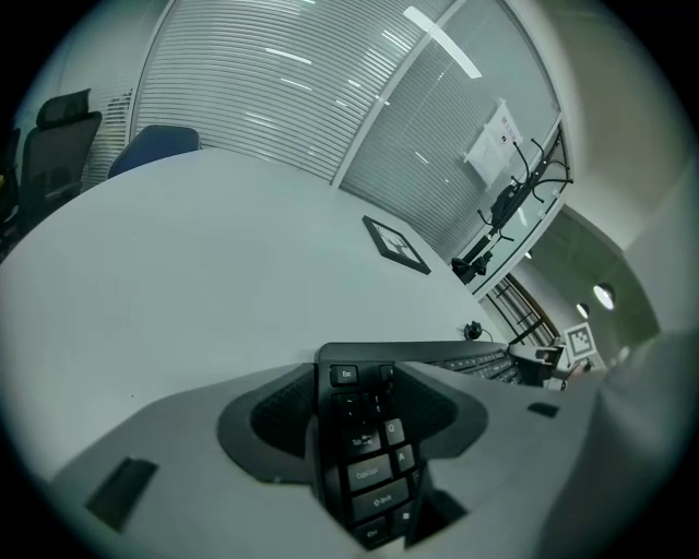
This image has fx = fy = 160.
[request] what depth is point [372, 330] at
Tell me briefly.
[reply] In this image, the depth of point [372, 330] is roughly 175 mm.
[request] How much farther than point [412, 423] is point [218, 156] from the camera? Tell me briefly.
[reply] Point [218, 156] sits deeper in the scene than point [412, 423], by 293 mm.
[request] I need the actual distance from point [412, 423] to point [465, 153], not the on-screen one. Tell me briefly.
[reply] Going straight from point [412, 423] to point [465, 153] covers 1128 mm.
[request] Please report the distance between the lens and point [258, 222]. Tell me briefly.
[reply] The camera sees point [258, 222] at a depth of 217 mm.
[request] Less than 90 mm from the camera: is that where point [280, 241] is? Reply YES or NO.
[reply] NO
